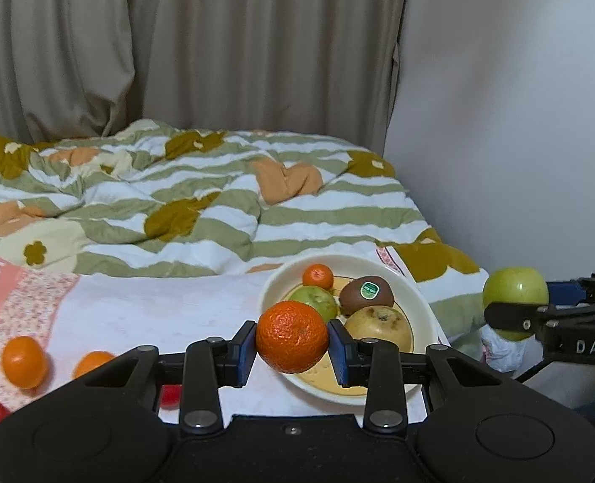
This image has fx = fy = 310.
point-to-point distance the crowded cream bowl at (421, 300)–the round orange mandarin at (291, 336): 10.6 inches
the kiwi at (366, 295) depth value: 13.1 inches
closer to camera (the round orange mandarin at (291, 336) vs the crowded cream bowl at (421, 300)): the round orange mandarin
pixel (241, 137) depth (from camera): 45.2 inches
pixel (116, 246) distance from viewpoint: 25.7 inches
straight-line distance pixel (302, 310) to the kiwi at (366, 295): 8.1 inches
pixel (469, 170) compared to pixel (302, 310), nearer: pixel (302, 310)
